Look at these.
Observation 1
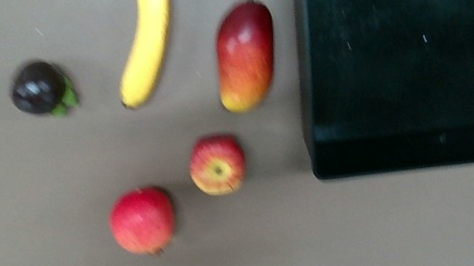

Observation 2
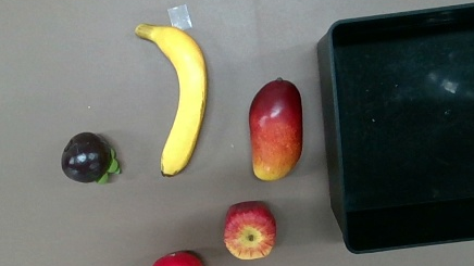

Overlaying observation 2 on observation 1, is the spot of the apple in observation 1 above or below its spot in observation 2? above
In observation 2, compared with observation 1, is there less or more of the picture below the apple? less
